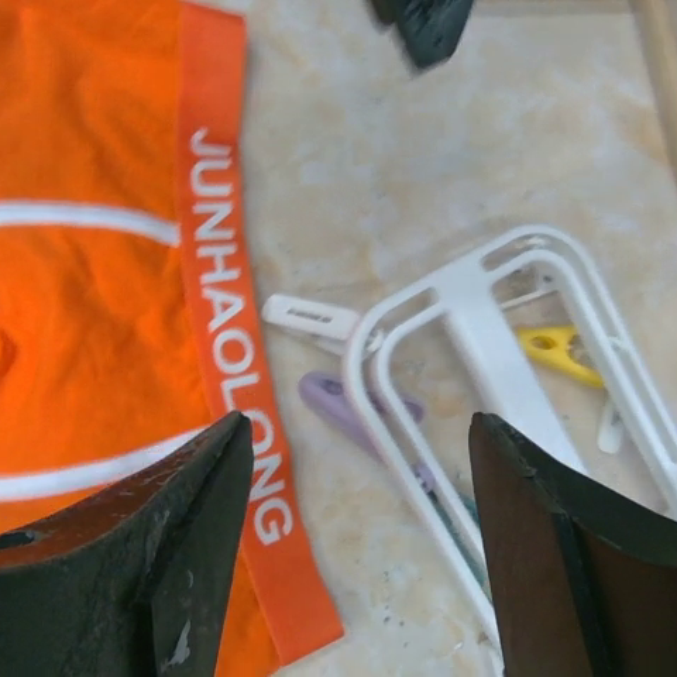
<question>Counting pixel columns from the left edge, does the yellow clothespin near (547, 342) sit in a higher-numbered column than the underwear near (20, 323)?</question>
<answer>yes</answer>
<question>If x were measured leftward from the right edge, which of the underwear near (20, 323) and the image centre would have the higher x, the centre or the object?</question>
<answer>the object</answer>
